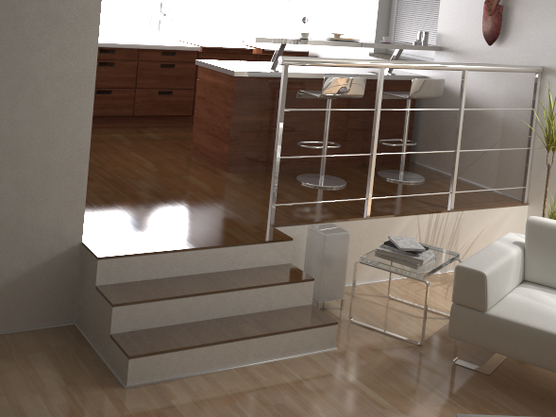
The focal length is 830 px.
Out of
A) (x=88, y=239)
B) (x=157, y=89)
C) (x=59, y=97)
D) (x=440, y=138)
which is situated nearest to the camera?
(x=59, y=97)

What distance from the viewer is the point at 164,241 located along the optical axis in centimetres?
474

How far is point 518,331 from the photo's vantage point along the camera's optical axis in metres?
4.35

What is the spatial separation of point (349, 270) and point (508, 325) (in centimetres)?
148

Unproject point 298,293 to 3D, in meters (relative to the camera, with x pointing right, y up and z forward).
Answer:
(0.11, -0.46, 4.85)

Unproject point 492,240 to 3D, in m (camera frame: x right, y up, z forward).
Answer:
(1.58, -0.22, 6.34)

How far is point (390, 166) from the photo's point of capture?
7.25 m

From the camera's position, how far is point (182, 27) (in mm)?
8422

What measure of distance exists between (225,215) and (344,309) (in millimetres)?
924

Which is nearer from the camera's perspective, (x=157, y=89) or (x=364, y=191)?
(x=364, y=191)

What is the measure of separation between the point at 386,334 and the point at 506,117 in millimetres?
2391

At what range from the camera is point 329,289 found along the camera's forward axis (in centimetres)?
520

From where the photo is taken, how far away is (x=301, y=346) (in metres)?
4.62

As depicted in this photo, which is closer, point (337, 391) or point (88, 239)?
point (337, 391)

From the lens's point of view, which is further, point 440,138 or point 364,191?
point 440,138

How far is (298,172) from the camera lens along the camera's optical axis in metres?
6.71

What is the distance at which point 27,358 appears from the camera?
4290 millimetres

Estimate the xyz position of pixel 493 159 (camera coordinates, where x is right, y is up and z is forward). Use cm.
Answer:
(172, 39, 671)

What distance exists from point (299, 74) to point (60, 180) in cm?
266

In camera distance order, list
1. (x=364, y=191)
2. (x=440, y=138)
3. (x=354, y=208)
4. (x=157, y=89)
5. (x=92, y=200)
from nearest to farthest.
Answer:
1. (x=92, y=200)
2. (x=354, y=208)
3. (x=364, y=191)
4. (x=440, y=138)
5. (x=157, y=89)

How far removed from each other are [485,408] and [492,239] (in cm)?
223

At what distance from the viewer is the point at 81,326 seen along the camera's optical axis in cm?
464

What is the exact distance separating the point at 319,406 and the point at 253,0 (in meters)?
5.60
